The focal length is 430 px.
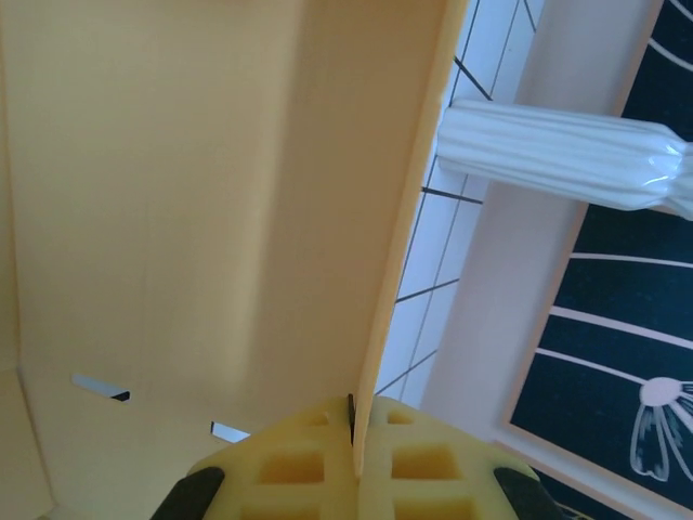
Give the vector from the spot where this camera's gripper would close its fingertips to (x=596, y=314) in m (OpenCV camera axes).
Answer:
(0.297, 0.026, 0.415)

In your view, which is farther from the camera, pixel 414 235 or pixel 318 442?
pixel 414 235

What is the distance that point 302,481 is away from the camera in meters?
0.070

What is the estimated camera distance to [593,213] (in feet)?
1.644

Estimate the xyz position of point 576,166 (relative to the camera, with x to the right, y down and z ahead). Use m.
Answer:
(0.157, -0.067, 0.290)

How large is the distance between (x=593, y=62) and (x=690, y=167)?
11.59 inches

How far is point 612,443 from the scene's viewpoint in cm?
50.9

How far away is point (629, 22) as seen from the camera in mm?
471

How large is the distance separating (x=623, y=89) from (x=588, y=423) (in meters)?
0.395

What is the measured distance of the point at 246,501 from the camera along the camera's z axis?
56 mm

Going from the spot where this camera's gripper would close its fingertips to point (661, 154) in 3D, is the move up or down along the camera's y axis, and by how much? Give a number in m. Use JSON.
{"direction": "up", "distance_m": 0.104}

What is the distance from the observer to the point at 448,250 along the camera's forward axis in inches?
18.42

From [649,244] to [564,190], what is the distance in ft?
0.827

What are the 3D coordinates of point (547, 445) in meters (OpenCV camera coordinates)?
(0.259, 0.233, 0.546)

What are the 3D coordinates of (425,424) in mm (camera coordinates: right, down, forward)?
(14, 28, 76)

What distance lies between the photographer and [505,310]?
0.557 meters

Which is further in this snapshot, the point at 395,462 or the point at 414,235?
the point at 414,235

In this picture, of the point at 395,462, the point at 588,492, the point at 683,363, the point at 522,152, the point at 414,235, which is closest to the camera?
the point at 395,462

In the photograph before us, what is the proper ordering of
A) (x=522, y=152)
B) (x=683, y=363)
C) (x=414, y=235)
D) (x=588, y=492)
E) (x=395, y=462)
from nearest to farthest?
(x=395, y=462) < (x=522, y=152) < (x=414, y=235) < (x=683, y=363) < (x=588, y=492)

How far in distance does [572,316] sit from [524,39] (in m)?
0.325

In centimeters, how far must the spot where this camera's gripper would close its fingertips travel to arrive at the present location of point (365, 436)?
2.4

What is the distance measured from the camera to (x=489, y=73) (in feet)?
1.296

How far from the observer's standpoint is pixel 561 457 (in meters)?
0.539

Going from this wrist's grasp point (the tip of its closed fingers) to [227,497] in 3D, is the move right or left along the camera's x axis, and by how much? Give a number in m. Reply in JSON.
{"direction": "left", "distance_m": 0.018}

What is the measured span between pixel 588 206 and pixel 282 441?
1.752 feet

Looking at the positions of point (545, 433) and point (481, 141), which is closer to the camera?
point (481, 141)

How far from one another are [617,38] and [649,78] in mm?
58
